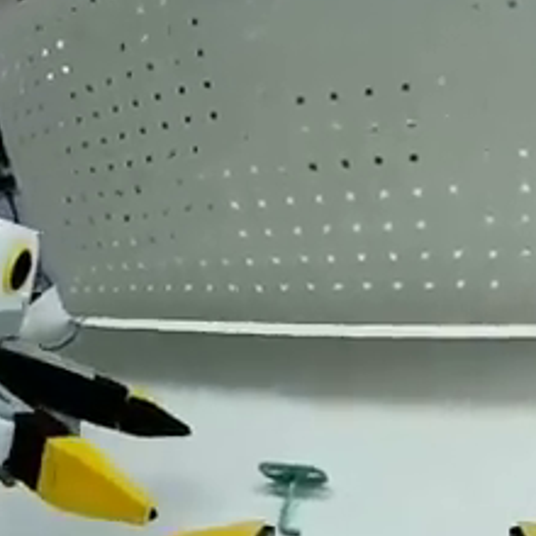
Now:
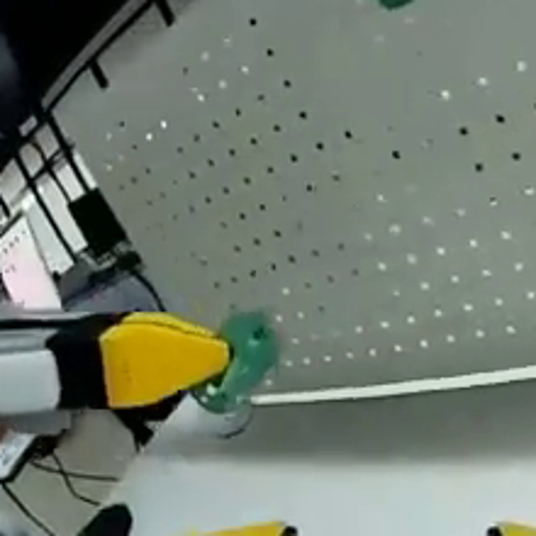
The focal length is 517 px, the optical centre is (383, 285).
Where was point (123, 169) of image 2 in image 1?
[16, 80]
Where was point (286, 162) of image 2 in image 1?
[149, 98]
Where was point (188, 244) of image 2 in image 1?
[52, 159]
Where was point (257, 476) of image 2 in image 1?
hidden
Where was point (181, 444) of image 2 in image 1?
hidden
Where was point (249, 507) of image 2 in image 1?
hidden
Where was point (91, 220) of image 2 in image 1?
out of view
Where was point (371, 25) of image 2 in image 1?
out of view
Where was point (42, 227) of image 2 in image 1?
out of view
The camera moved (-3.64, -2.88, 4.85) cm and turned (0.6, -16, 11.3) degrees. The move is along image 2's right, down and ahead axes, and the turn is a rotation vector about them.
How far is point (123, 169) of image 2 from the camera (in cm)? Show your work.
Same point in image 1: (16, 80)
Lens distortion: too large to triangulate
Depth by eye ≈ 44.4 cm
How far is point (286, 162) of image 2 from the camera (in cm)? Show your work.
Same point in image 1: (149, 98)
Lens distortion: too large to triangulate
Depth by eye ≈ 37.3 cm
